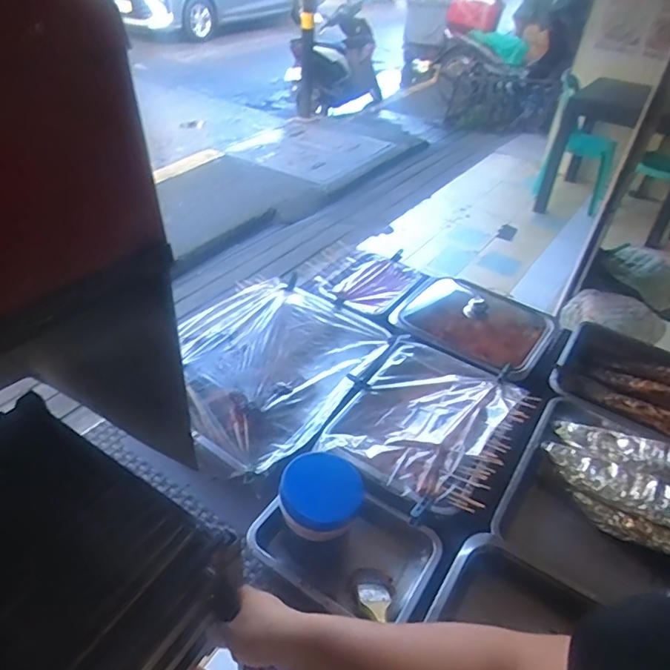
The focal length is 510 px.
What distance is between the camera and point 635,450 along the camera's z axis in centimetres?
90.8

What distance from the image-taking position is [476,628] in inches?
17.53

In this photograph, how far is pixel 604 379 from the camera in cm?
118.5

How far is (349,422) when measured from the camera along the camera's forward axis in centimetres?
94.5

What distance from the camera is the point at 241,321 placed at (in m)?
1.153

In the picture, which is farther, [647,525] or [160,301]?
[647,525]

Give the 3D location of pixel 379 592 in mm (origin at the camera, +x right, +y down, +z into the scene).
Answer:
(63, 365, 728)

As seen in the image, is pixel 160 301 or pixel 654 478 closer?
pixel 160 301

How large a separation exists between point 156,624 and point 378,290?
0.915m

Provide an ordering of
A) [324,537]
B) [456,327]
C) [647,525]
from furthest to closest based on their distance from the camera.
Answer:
[456,327] > [647,525] > [324,537]

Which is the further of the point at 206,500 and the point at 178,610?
the point at 206,500

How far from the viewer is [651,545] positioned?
823 mm

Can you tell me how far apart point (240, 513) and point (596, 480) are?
1.985 ft

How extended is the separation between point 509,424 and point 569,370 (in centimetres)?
34.5

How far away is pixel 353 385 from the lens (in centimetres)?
100.3

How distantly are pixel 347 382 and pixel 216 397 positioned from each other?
9.86 inches

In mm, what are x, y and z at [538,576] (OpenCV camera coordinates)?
(297, 352, 750)

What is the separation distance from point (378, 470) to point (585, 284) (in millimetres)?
1299

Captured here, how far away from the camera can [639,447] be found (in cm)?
91.5

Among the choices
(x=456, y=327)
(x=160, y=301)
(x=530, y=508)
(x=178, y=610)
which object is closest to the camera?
(x=160, y=301)

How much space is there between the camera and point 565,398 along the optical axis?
3.473 ft

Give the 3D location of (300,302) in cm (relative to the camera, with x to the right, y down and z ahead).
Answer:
(-8.0, -7.7, 120.0)

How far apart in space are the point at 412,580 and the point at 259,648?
1.092ft
